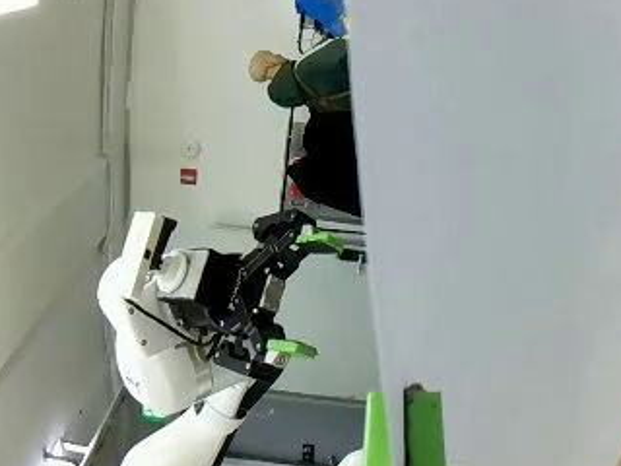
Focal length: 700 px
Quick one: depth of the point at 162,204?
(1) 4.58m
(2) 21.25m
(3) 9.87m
1
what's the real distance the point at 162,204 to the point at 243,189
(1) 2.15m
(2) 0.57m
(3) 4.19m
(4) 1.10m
2
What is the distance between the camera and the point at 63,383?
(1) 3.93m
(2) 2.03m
1
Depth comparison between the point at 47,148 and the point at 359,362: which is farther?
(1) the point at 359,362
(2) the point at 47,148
1
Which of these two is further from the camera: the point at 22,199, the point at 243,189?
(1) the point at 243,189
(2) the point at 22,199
1
